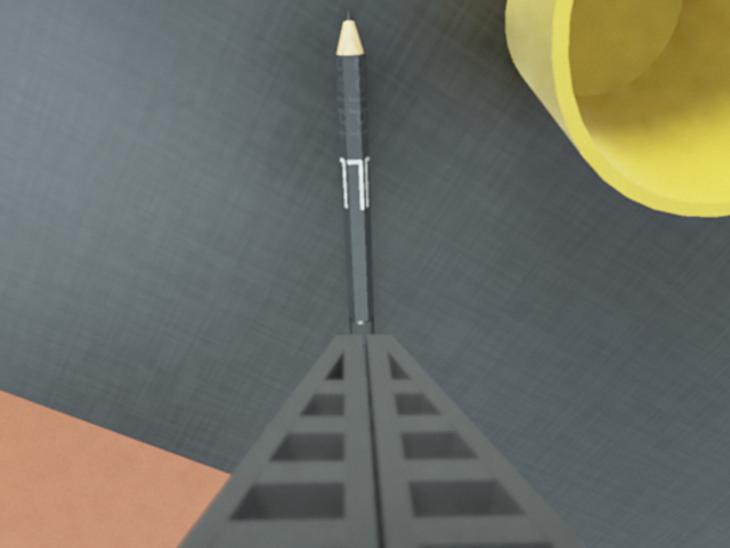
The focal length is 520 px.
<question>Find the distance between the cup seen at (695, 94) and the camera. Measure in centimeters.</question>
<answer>15.1 cm</answer>
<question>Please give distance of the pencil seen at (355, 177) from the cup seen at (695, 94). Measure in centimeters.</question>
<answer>10.4 cm</answer>
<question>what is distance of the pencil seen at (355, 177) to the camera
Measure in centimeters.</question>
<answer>18.0 cm</answer>
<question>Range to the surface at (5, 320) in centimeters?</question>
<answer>21.1 cm</answer>
